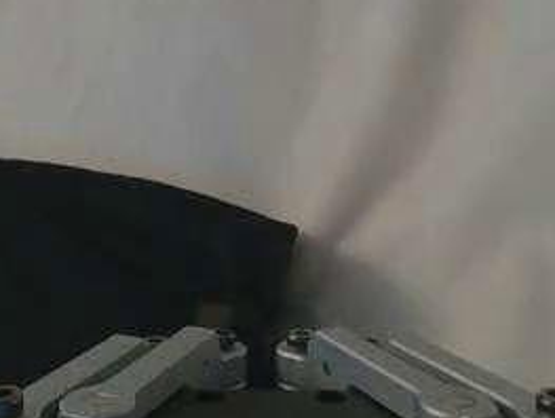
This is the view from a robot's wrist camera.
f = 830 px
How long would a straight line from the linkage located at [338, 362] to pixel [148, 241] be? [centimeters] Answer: approximately 8.0 cm
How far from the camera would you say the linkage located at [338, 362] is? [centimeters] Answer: approximately 15.8 cm
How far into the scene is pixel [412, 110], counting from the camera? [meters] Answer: approximately 0.219 m
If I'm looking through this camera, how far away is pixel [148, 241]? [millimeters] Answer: approximately 220 mm
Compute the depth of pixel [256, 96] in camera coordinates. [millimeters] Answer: approximately 246 mm
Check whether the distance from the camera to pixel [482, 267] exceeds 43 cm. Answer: no
